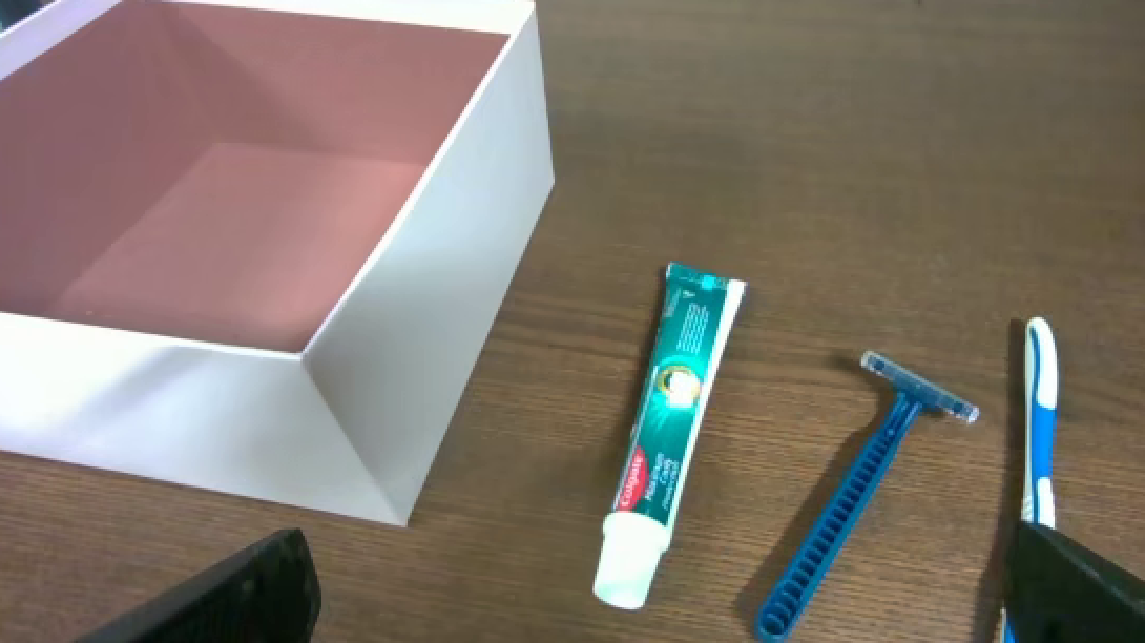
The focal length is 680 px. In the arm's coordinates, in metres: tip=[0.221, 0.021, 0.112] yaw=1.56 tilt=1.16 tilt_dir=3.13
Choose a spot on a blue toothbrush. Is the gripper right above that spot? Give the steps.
Blue toothbrush: pixel (1038, 423)
Spot straight below the gripper: below the image
Error right in the image ≈ 0.142 m
Error up in the image ≈ 0.100 m
Image right, in the arm's axes = (cos(yaw), sin(yaw)) = (cos(1.56), sin(1.56)) = (0.011, 1.000)
Image up, in the arm's axes = (-sin(yaw), cos(yaw)) = (-1.000, 0.011)
Move = error right × image right + error up × image up = 0.142 × (0.011, 1.000) + 0.100 × (-1.000, 0.011) = (-0.098, 0.143) m
New position = tip + move = (0.221, 0.021) + (-0.098, 0.143) = (0.123, 0.164) m
Distance to move = √((-0.098)² + 0.143²) = 0.173 m
Lined up (within 0.02 m)? 0.173 ≥ 0.02, so no
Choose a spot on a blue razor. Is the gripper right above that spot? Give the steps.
Blue razor: pixel (860, 492)
Spot straight below the gripper: below the image
Error right in the image ≈ 0.074 m
Error up in the image ≈ 0.074 m
Image right, in the arm's axes = (cos(yaw), sin(yaw)) = (cos(1.56), sin(1.56)) = (0.011, 1.000)
Image up, in the arm's axes = (-sin(yaw), cos(yaw)) = (-1.000, 0.011)
Move = error right × image right + error up × image up = 0.074 × (0.011, 1.000) + 0.074 × (-1.000, 0.011) = (-0.073, 0.075) m
New position = tip + move = (0.221, 0.021) + (-0.073, 0.075) = (0.148, 0.096) m
Distance to move = √((-0.073)² + 0.075²) = 0.105 m
Lined up (within 0.02 m)? 0.105 ≥ 0.02, so no
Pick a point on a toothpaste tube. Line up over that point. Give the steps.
Toothpaste tube: pixel (671, 425)
Spot straight below the gripper: below the image
Error right in the image ≈ 0.009 m
Error up in the image ≈ 0.091 m
Image right, in the arm's axes = (cos(yaw), sin(yaw)) = (cos(1.56), sin(1.56)) = (0.011, 1.000)
Image up, in the arm's axes = (-sin(yaw), cos(yaw)) = (-1.000, 0.011)
Move = error right × image right + error up × image up = 0.009 × (0.011, 1.000) + 0.091 × (-1.000, 0.011) = (-0.091, 0.010) m
New position = tip + move = (0.221, 0.021) + (-0.091, 0.010) = (0.130, 0.031) m
Distance to move = √((-0.091)² + 0.010²) = 0.092 m
Already lined up (within 0.02 m)? 0.092 ≥ 0.02, so no
